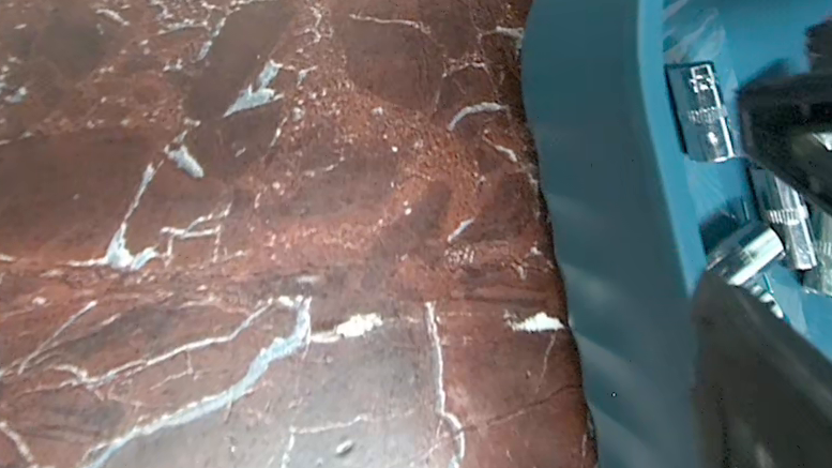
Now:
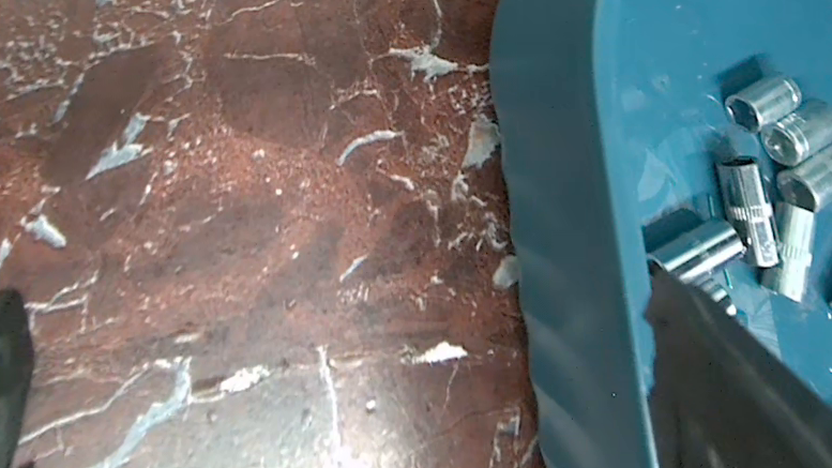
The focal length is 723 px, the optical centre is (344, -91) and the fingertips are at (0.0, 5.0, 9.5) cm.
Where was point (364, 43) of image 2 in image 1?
[474, 18]
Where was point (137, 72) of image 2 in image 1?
[272, 22]
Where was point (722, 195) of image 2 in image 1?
[757, 199]
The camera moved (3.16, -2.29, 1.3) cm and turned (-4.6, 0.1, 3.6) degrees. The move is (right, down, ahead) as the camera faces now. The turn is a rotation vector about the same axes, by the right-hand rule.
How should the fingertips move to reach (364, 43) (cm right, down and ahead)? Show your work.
In image 1: (474, 18)
Lens distortion: small
Corrected for the turn = (474, 18) rotated by (4.6, -0.1, -3.6) degrees = (476, -49)
Disparity in x = 476 - 364 = 112 px
Pixels from centre = 476 - 344 = 132 px
Depth = (focal length * move right - pixels from centre * move ahead) / disparity = (723 * 3.16 - 132 * 1.3) / 112 = (2284.68 - 171.6) / 112 = 2113.08 / 112 = 18.9 cm
Right of the camera: about 0.5 cm
Down from the camera: about 3.3 cm
Offset = (right, down, depth) - fingertips = (0.5, 3.3, 18.9) - (0.0, 5.0, 9.5) = (0.5, -1.7, 9.4) cm
Would closing now pinch that exact spot? no
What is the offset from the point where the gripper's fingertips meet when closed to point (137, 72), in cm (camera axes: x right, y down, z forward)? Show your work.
In image 1: (272, 22)
Lens distortion: small
Corrected for the turn = (272, 22) rotated by (4.6, -0.1, -3.6) degrees = (277, -33)
Disparity in x = 277 - 137 = 140 px
Pixels from centre = 277 - 344 = -67 px
Depth = (focal length * move right - pixels from centre * move ahead) / disparity = (723 * 3.16 - (-67) * 1.3) / 140 = (2284.68 - (-87.1)) / 140 = 2371.78 / 140 = 16.9 cm
Right of the camera: about -4.9 cm
Down from the camera: about 3.6 cm
Offset = (right, down, depth) - fingertips = (-4.9, 3.6, 16.9) - (0.0, 5.0, 9.5) = (-4.9, -1.4, 7.4) cm
Would closing now pinch that exact spot? no
